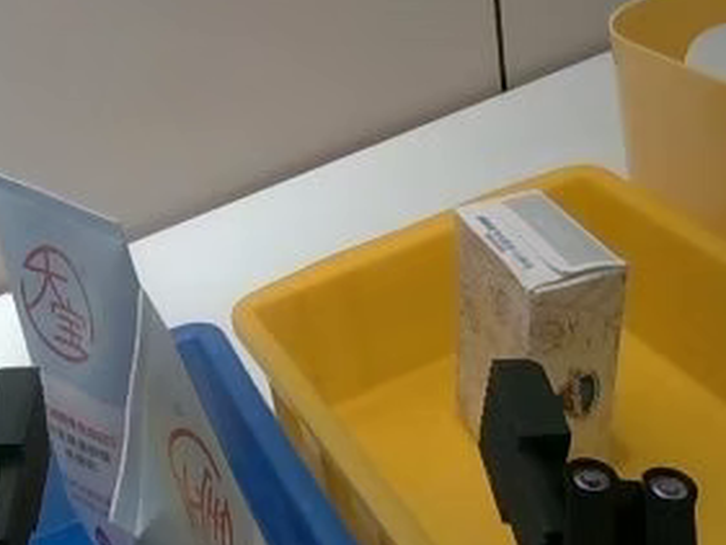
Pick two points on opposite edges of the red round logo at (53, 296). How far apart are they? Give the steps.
Real size ≈ 3.5 cm
Edge pixels: (31, 252), (85, 361)
Size in the image = √((85 − 31)² + (361 − 252)²) = 122 px
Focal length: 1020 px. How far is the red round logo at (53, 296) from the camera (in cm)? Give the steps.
Depth = focal length × real size ÷ size in the image = 1020 × 3.5 ÷ 122 = 29.3 cm
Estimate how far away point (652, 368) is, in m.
0.424
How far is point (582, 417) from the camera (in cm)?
35.7
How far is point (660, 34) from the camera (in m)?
0.463
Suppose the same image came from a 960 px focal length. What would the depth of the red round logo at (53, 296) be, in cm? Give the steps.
Depth = focal length × real size ÷ size in the image = 960 × 3.5 ÷ 122 = 27.5 cm
